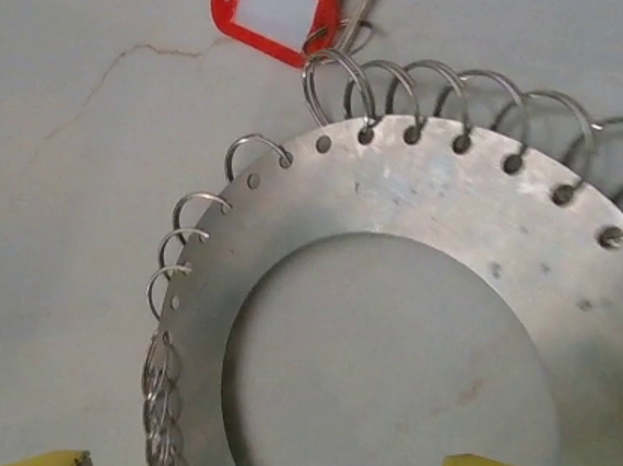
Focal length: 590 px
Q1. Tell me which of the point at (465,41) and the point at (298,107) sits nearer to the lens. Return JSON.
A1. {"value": "point at (465,41)"}

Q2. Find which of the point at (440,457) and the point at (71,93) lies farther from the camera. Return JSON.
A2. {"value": "point at (71,93)"}

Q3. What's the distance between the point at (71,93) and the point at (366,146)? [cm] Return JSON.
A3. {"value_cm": 13.2}

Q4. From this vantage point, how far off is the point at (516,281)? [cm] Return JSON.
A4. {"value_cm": 12.7}

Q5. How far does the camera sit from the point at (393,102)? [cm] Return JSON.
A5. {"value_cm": 14.6}

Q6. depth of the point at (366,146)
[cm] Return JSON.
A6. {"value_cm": 14.8}

